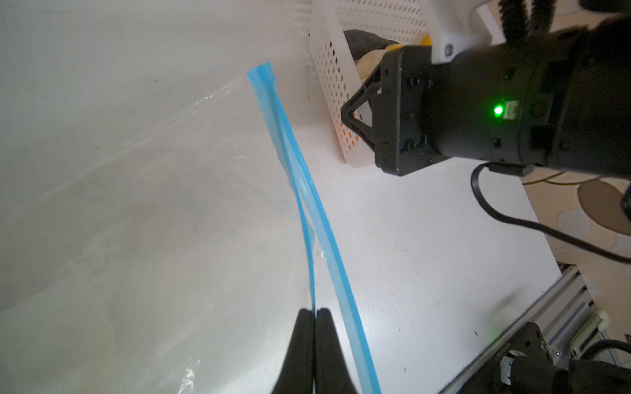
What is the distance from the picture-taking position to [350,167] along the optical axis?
0.331 m

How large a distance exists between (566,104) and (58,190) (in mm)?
368

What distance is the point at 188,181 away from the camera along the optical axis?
253 mm

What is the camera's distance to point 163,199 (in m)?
0.240

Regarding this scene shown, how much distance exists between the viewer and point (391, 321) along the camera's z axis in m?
0.297

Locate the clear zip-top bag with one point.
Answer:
(153, 239)

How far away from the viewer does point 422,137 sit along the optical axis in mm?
139

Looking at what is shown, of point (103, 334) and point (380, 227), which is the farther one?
point (380, 227)

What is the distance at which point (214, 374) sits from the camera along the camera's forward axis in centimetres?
22.0

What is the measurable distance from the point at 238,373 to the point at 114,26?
1.310 ft

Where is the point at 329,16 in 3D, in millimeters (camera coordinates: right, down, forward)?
(17, -203, 264)

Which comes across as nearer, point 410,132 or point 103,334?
point 410,132

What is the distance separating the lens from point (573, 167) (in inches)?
3.52

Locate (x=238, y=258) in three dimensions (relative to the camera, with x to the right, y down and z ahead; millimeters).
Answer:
(-88, 65, 251)

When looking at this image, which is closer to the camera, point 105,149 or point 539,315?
point 105,149

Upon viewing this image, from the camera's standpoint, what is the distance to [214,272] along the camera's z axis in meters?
0.240

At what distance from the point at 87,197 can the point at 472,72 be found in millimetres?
329

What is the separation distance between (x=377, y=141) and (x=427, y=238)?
0.269 metres
